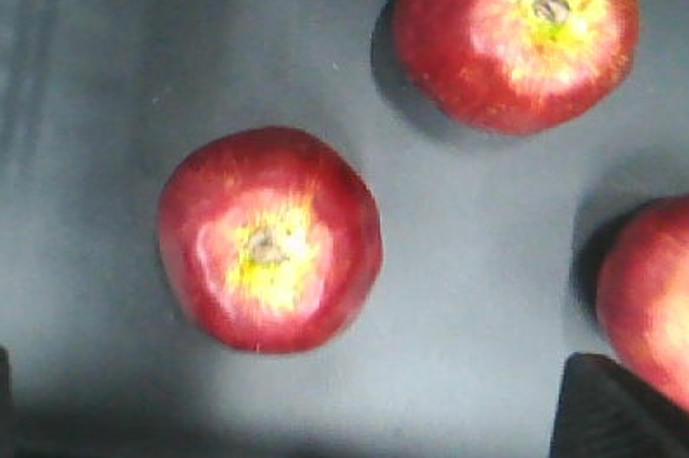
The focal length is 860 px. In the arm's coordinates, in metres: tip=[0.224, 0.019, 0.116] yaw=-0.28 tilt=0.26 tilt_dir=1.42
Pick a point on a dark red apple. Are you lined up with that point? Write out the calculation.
Dark red apple: pixel (518, 16)
Going straight down, the gripper lands at: (304, 251)
Offset right in the image ≈ 0.060 m
Offset up in the image ≈ 0.070 m
Image right, in the arm's axes = (cos(yaw), sin(yaw)) = (cos(-0.28), sin(-0.28)) = (0.961, -0.276)
Image up, in the arm's axes = (-sin(yaw), cos(yaw)) = (0.276, 0.961)
Move = offset right × image right + offset up × image up = 0.060 × (0.961, -0.276) + 0.070 × (0.276, 0.961) = (0.077, 0.051) m
New position = tip + move = (0.224, 0.019) + (0.077, 0.051) = (0.301, 0.070) m
Distance to move = √(0.077² + 0.051²) = 0.092 m
Lined up (within 0.02 m)? 0.092 ≥ 0.02, so no
